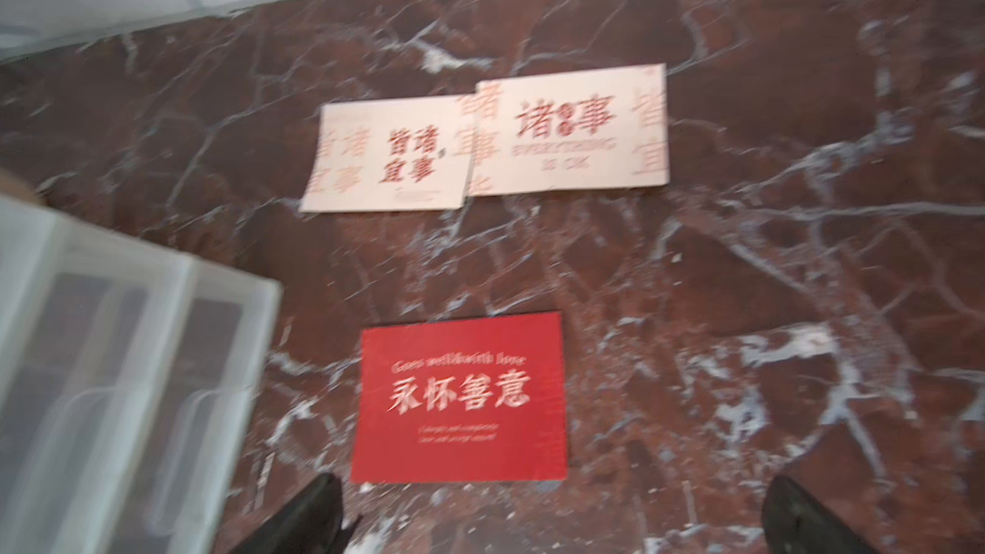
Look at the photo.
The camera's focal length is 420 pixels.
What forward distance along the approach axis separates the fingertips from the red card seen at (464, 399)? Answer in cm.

14.5 cm.

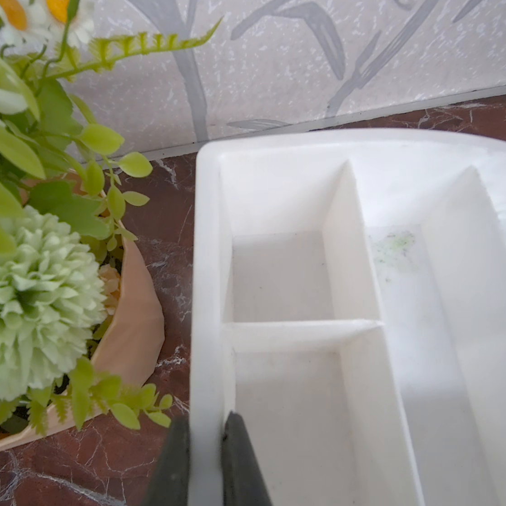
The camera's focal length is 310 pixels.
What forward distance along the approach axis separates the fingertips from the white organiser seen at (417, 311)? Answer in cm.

6.0 cm.

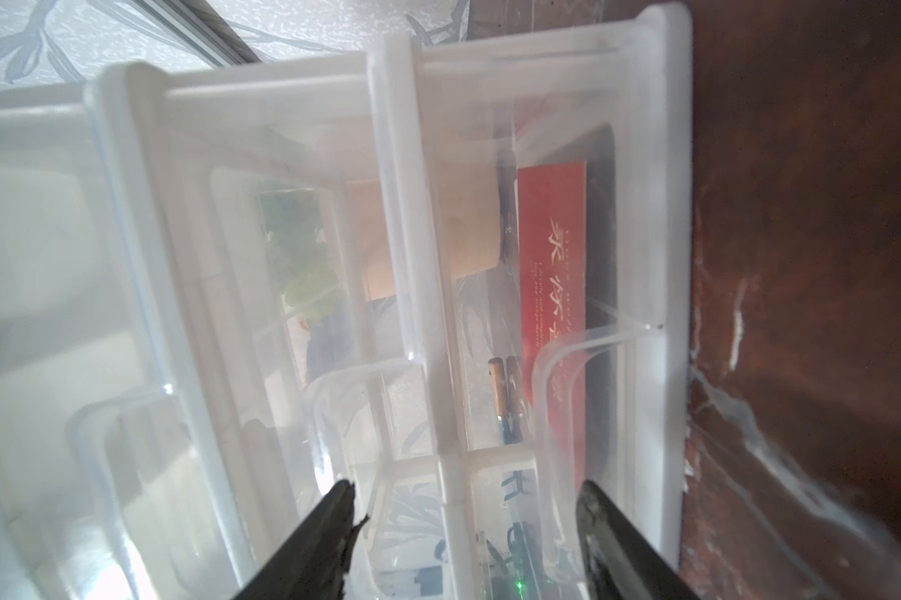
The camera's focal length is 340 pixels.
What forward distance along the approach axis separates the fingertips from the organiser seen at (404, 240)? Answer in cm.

1.9 cm.

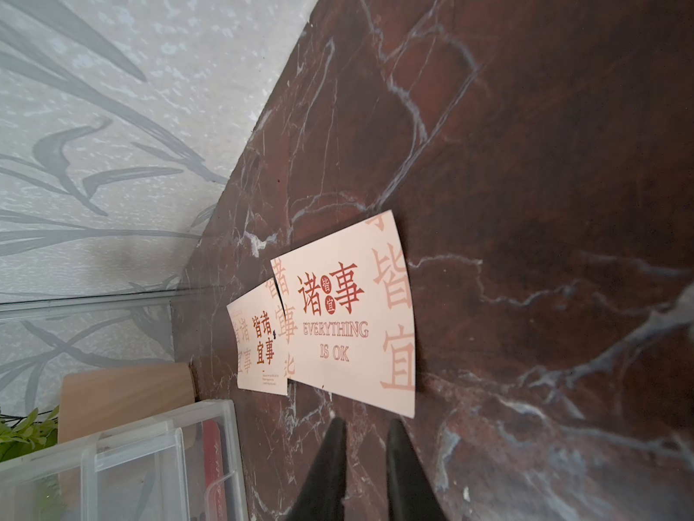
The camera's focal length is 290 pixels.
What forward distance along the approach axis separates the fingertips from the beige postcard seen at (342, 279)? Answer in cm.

9.9 cm.

